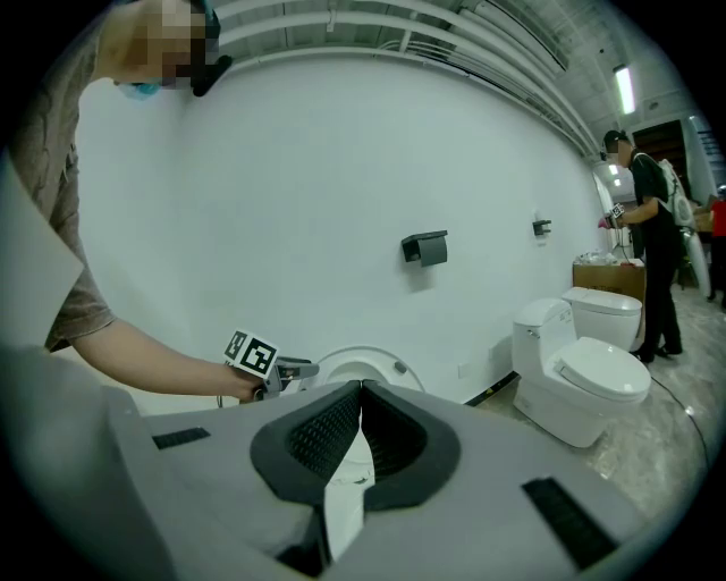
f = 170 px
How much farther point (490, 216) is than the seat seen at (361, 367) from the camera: 35.7cm.
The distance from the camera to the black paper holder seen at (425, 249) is 63.2cm.
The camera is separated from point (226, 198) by 57.6cm.
